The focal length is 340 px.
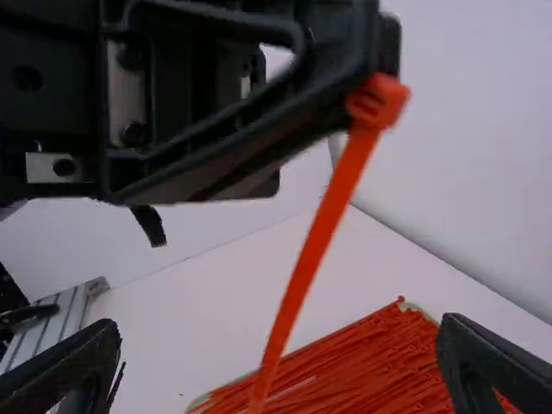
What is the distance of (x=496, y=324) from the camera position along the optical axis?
1.547 ft

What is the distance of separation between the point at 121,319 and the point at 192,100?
2.262 feet

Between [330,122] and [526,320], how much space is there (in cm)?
55.1

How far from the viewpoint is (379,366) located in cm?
44.4

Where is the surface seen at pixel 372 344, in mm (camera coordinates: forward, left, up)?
(477, -135, -189)

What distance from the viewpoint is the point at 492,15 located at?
414mm

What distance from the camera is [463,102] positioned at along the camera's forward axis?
493mm

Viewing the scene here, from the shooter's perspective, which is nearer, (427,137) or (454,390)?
(454,390)

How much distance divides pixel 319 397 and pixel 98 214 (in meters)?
0.578

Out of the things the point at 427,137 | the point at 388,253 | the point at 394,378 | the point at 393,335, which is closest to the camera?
the point at 394,378

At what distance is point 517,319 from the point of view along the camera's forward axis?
0.473 m

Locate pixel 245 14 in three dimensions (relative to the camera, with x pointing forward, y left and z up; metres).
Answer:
(0.070, 0.007, 0.041)

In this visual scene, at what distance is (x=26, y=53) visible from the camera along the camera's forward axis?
3.46 inches

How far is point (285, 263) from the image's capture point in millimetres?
717

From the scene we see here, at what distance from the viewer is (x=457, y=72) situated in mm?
485

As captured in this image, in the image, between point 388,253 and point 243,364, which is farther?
point 388,253

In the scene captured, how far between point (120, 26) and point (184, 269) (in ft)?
2.457
